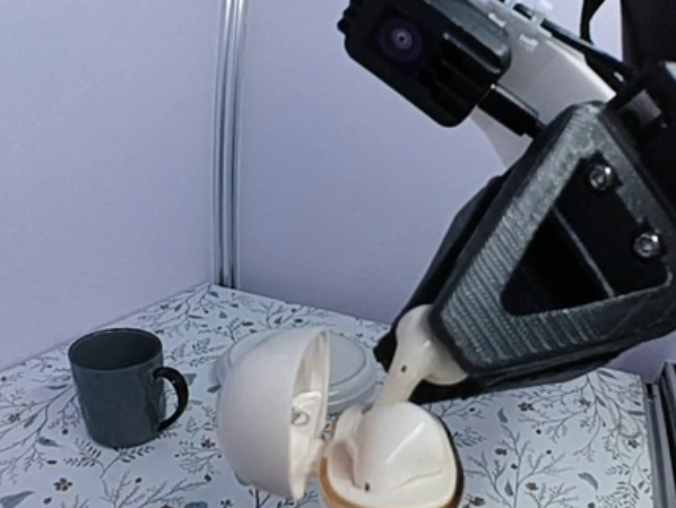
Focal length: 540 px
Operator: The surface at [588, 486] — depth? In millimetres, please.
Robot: 418mm
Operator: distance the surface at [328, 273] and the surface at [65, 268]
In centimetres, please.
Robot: 40.8cm
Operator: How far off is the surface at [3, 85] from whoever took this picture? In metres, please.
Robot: 0.520m
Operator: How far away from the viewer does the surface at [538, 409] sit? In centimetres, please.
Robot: 55.4cm
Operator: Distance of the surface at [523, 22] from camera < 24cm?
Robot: yes
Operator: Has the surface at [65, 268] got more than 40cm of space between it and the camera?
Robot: yes
